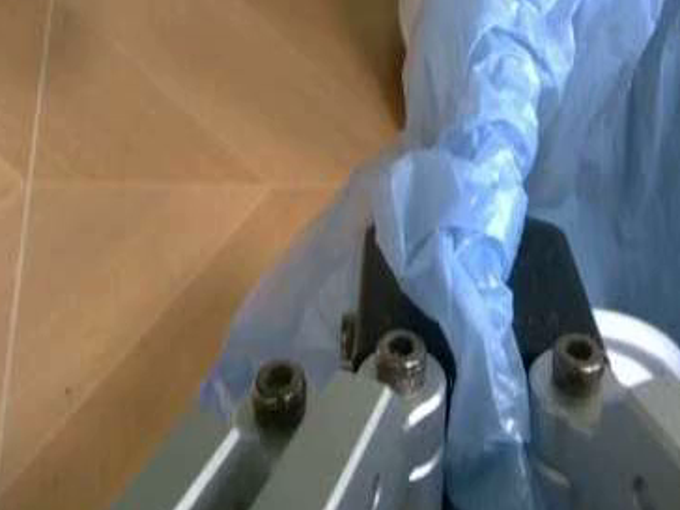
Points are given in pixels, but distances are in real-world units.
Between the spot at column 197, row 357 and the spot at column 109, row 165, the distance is 16.2 cm.
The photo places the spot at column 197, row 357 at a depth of 48.3 cm.
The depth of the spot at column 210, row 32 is 65.4 cm.
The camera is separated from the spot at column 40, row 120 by 55.2 cm.
